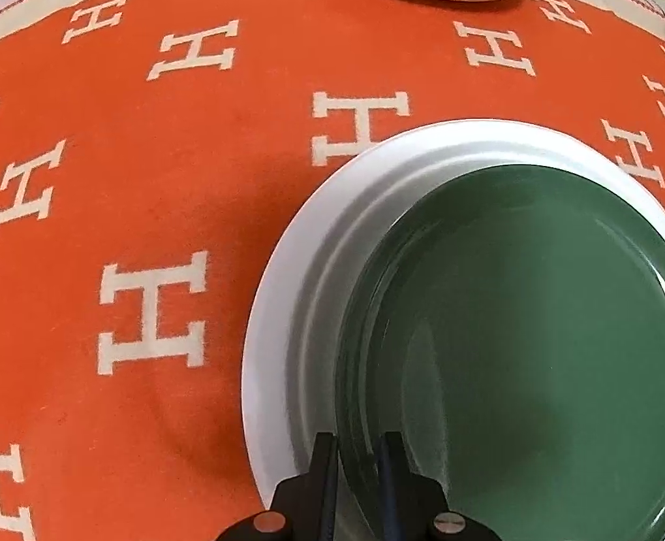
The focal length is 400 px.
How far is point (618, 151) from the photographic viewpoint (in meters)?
0.19

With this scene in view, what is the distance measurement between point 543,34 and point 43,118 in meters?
0.32

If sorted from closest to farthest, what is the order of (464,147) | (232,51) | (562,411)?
(562,411) < (464,147) < (232,51)

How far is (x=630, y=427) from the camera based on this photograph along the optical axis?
12.5 cm

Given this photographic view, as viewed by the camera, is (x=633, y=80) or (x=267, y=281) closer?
(x=267, y=281)

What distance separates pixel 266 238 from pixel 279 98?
7.5 centimetres

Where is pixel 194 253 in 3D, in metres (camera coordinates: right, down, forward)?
(-0.054, -0.008, 0.153)

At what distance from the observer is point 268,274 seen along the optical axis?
13.3 cm

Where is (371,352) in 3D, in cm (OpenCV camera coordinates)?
(1.2, 2.6, 12.4)

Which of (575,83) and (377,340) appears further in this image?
(575,83)

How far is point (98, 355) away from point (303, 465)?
9.1 centimetres

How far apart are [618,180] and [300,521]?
19.8 centimetres

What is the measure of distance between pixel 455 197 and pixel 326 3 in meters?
0.17

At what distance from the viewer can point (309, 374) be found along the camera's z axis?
12.6 cm

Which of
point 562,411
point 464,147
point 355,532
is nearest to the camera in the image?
point 355,532

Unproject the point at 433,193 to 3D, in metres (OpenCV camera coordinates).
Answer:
(0.035, -0.028, 0.136)

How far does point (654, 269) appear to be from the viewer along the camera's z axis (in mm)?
143

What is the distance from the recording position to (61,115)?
17.7 centimetres

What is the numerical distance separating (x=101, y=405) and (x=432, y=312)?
0.425 feet

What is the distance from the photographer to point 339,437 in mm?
116

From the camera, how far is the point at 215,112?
176 mm

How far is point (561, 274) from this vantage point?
143mm

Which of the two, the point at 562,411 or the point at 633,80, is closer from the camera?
the point at 562,411
